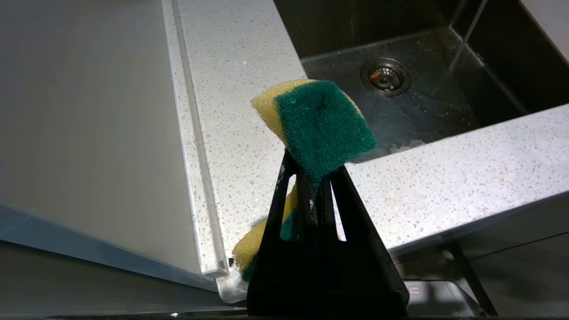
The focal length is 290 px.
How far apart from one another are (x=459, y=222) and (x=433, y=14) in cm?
59.7

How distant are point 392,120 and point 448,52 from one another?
259mm

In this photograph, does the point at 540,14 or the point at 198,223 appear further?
the point at 540,14

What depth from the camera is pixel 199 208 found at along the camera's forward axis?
0.271 m

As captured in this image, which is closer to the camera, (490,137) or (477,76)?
(490,137)

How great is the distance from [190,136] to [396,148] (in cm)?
44.0

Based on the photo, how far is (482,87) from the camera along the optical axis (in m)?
0.649

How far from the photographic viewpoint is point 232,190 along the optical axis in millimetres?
315

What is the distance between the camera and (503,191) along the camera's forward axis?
0.310 metres

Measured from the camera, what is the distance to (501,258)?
775 millimetres

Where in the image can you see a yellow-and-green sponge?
(320,120)

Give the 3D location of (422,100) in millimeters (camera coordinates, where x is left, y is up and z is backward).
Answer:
(-306, 140, -639)

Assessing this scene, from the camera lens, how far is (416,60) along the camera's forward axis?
0.690m

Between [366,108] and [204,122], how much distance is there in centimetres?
40.5

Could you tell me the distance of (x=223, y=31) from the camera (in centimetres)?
42.2

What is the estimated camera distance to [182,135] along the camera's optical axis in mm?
290

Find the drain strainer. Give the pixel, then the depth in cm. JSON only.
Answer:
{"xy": [385, 77], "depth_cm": 66.9}

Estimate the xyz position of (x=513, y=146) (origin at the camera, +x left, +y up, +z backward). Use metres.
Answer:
(-0.268, 0.020, -0.334)

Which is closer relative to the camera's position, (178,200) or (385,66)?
(178,200)
